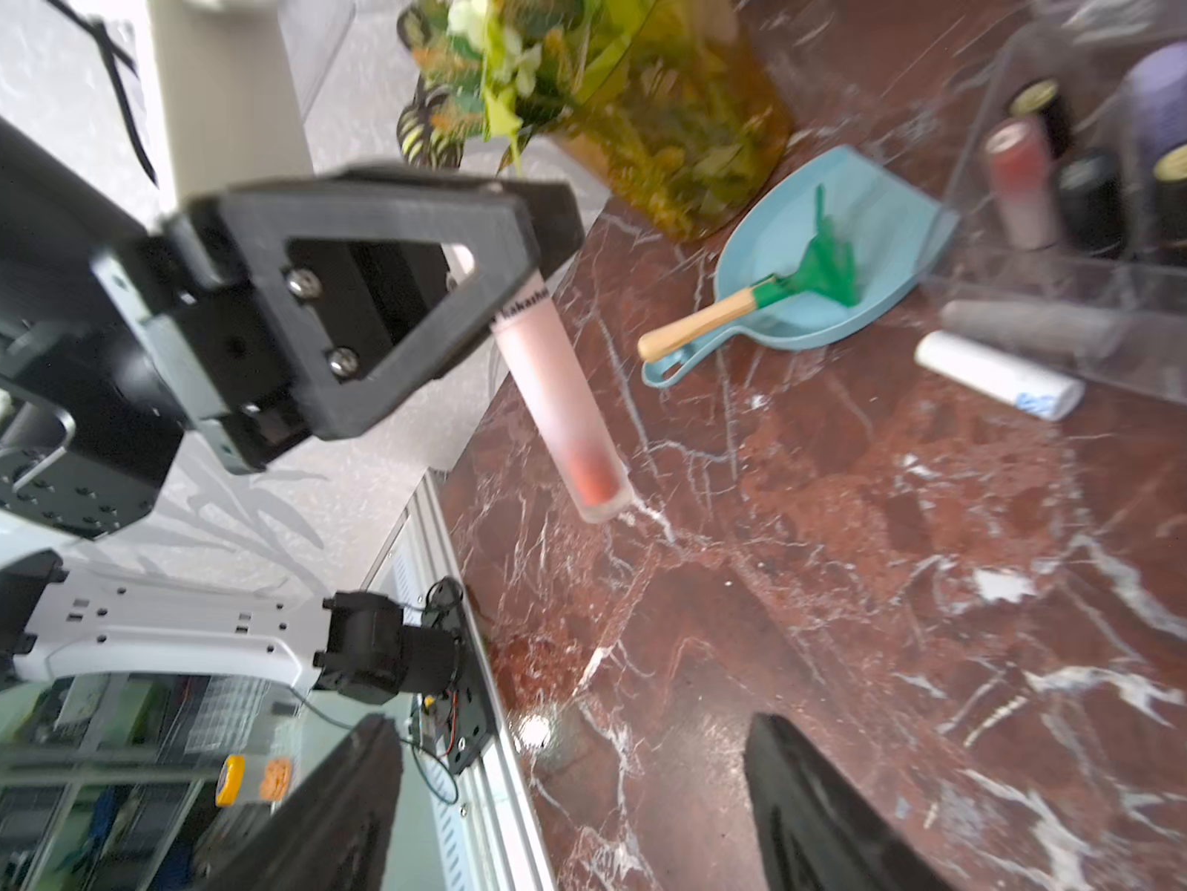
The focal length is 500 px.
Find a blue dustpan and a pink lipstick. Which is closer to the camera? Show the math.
Blue dustpan: at (875, 224), depth ≈ 33.6 cm
Pink lipstick: at (559, 393), depth ≈ 14.0 cm
Compare the depths: 14.0 < 33.6
Closer to the camera: pink lipstick
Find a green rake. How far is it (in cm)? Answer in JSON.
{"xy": [811, 271], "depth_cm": 34.9}
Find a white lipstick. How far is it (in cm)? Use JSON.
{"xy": [995, 373], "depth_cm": 24.4}
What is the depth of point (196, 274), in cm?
13.0
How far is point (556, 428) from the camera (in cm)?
14.3
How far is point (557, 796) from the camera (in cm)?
39.0
